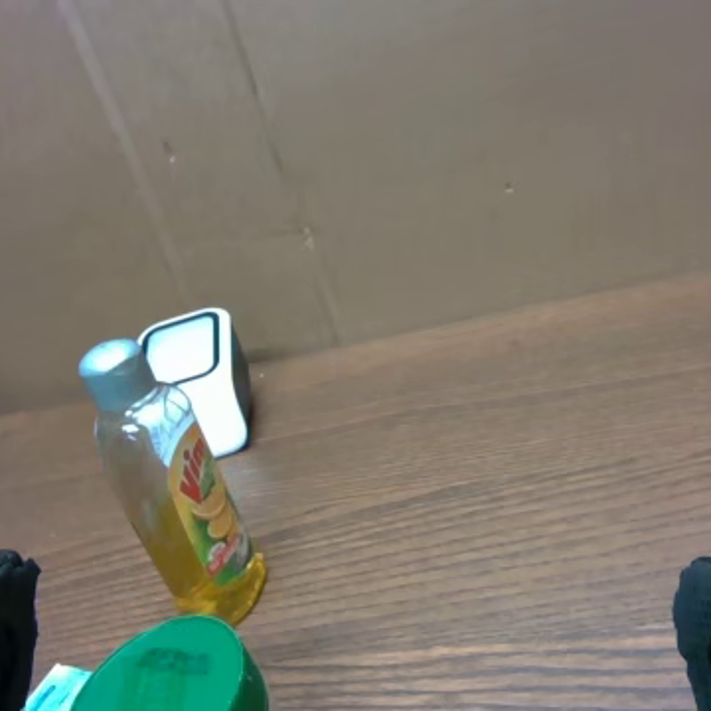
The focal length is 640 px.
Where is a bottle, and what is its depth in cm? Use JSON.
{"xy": [160, 465], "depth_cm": 31.5}
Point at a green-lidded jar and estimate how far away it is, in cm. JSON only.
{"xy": [182, 670], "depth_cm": 22.6}
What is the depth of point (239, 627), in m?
0.350
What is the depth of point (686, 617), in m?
0.093
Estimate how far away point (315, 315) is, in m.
0.650
